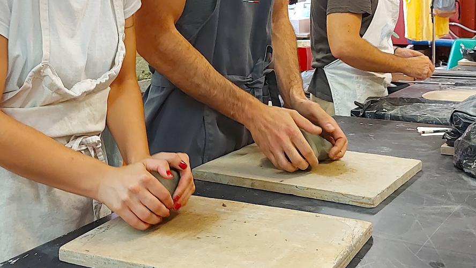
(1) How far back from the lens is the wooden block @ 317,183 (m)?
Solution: Seen from the camera, the wooden block @ 317,183 lies at a depth of 1.62m.
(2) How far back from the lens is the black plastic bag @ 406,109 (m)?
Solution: Seen from the camera, the black plastic bag @ 406,109 lies at a depth of 2.38m.
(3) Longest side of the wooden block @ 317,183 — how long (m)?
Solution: Along its longest axis, the wooden block @ 317,183 measures 0.45m.
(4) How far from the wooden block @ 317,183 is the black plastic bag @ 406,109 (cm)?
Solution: The distance from the black plastic bag @ 406,109 to the wooden block @ 317,183 is 84cm.
